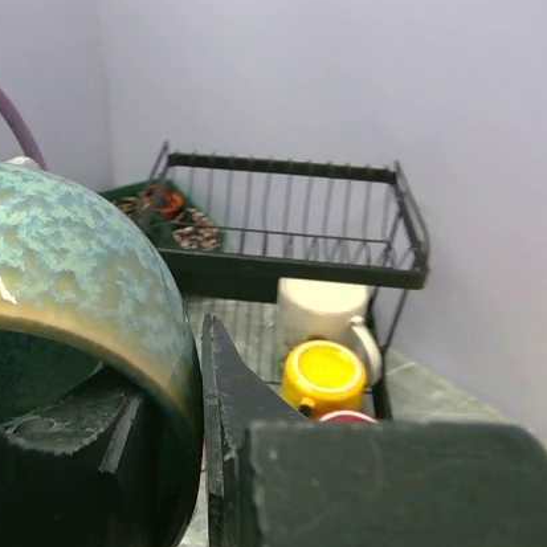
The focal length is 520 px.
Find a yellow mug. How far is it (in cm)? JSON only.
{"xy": [326, 378], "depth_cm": 53.1}
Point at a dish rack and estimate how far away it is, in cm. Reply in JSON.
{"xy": [311, 221], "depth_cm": 74.0}
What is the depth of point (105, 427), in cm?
7.3
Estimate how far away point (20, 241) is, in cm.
9.1
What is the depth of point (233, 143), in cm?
79.1
